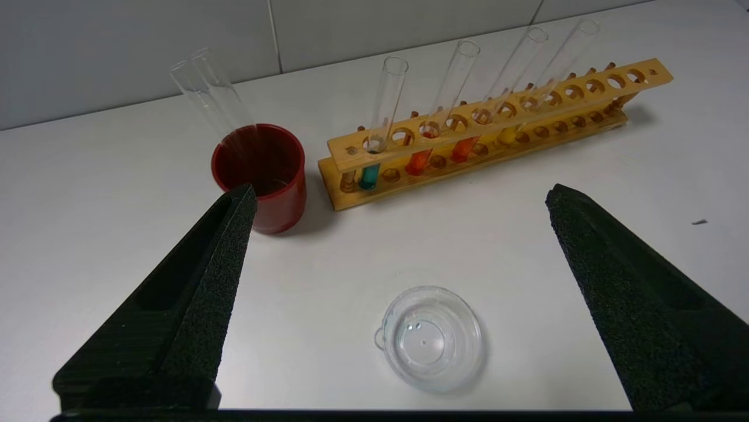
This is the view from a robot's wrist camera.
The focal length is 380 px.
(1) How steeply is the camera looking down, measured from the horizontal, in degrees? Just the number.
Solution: 63
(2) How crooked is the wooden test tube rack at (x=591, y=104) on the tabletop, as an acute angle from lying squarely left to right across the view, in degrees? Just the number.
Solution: 22
